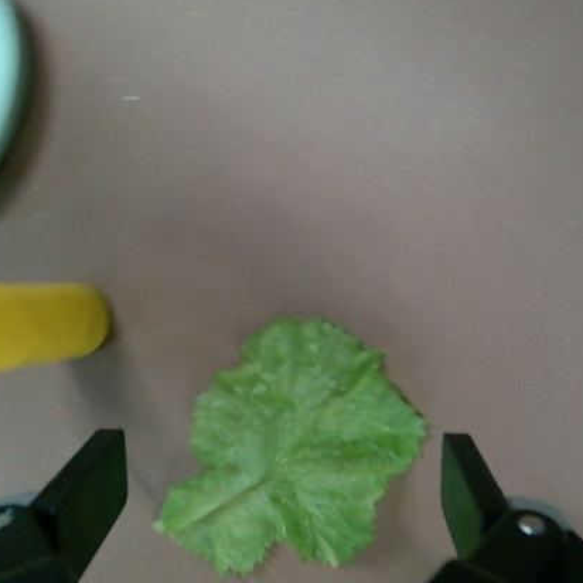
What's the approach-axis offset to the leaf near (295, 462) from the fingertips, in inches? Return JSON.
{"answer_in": 4.6}

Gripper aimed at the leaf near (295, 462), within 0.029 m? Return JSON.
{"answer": false}

